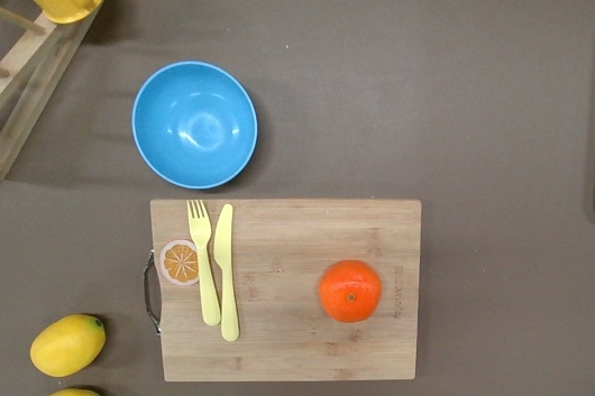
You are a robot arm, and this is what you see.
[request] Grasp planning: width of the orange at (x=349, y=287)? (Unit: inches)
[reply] My estimate is 2.8 in.
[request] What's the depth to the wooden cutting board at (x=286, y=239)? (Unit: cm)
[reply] About 53.2 cm from the camera.
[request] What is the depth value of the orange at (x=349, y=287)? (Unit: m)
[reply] Its depth is about 0.484 m.
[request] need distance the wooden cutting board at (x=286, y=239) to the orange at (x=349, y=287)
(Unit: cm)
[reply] roughly 10.5 cm
